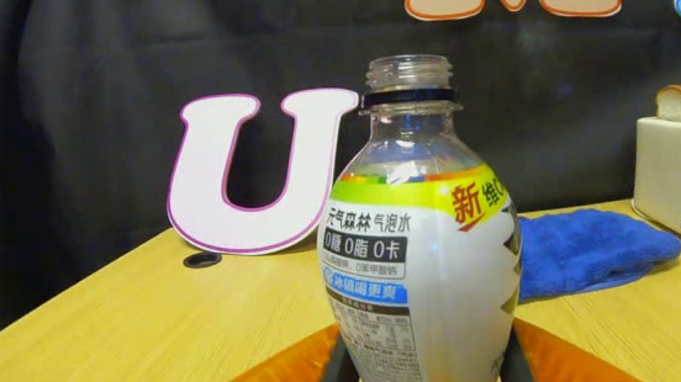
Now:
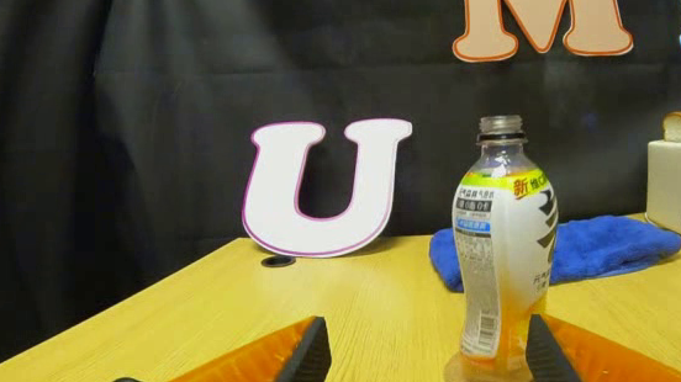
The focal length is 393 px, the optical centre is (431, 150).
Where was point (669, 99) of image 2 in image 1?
[660, 69]
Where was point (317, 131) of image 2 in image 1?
[251, 104]
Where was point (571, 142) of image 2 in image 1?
[544, 115]
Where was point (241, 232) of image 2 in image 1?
[166, 224]
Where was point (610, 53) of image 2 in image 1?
[593, 14]
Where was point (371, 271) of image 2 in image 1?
[305, 271]
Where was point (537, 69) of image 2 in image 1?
[507, 30]
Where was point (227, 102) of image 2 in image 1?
[154, 76]
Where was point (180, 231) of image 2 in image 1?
[104, 223]
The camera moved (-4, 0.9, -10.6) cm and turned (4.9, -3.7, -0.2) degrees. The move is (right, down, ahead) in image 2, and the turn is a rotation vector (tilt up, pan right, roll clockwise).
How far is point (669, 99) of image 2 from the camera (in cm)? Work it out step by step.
Same point in image 1: (660, 69)
Lens distortion: too large to triangulate
Depth by eye ≈ 68.9 cm
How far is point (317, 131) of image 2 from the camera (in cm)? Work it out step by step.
Same point in image 1: (251, 104)
Lens distortion: too large to triangulate
Depth by eye ≈ 69.7 cm
